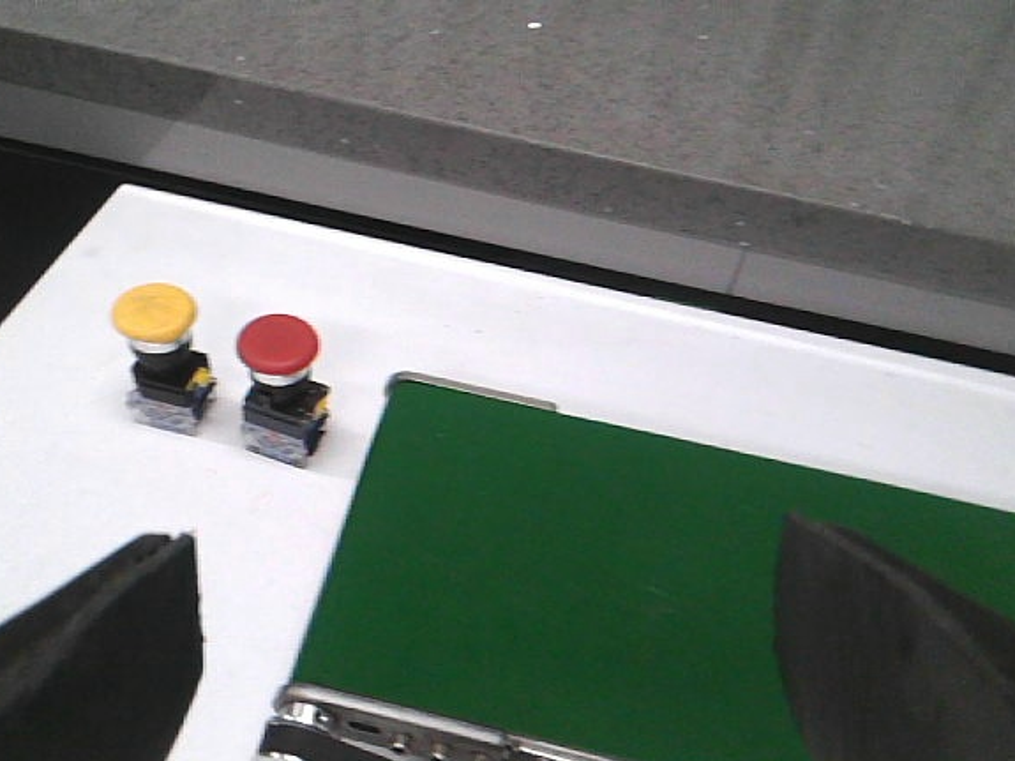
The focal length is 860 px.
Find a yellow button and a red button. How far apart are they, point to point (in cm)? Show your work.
Yellow button: at (154, 313), depth ≈ 40.7 cm
Red button: at (279, 345), depth ≈ 40.3 cm
Difference across the image ≈ 6.1 cm
Depth difference = 40.7 - 40.3 = 0.4 cm
Distance = √(difference across the image² + depth difference²) = √(6.1² + 0.4²) = 6.1 cm
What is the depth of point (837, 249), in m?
0.52
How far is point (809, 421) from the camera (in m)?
0.51
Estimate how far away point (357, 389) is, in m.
0.49
